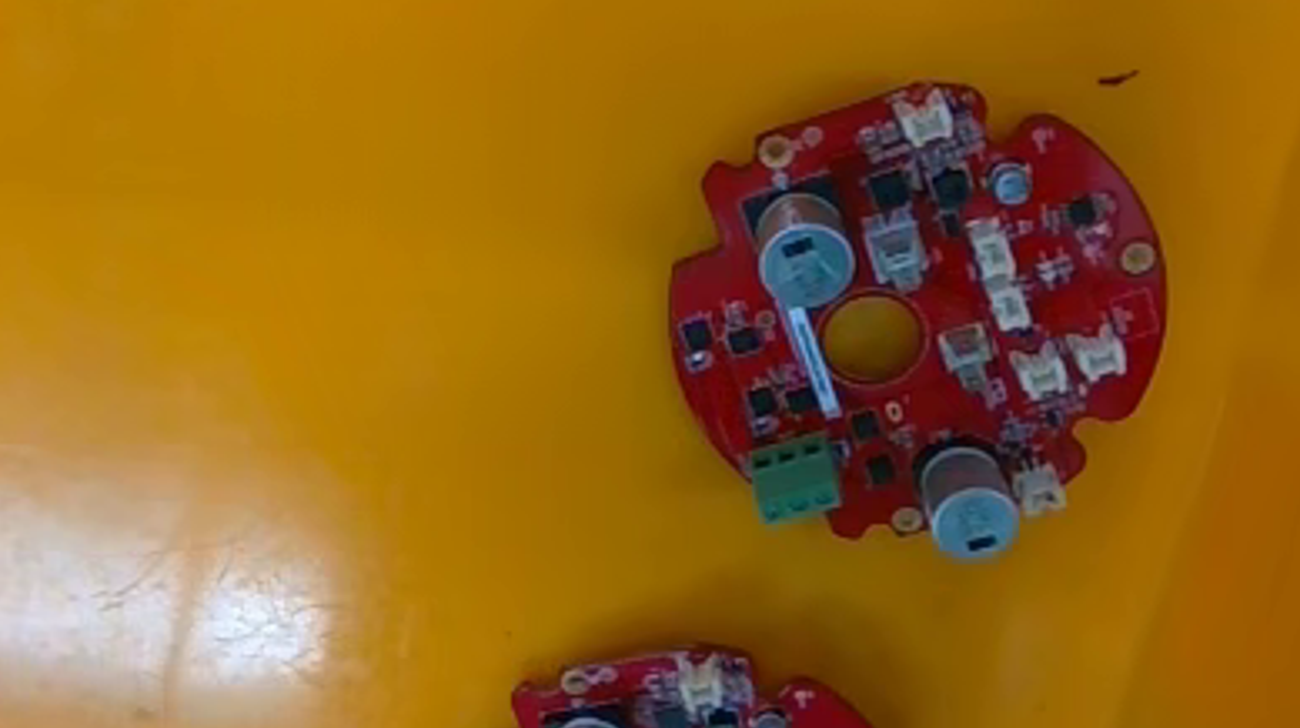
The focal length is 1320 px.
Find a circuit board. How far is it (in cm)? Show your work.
Location: (1034, 285)
Endpoints: (672, 347), (1163, 269)
Span in the image = sqrt((1163 - 672)^2 + (347 - 269)^2) = 497 px
Real span: about 9.1 cm
Depth = focal length * real span / span in the image = 1320 * 9.1 / 497 = 24.2 cm
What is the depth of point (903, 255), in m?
0.24
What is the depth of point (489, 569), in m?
0.27
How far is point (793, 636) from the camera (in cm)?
28.0
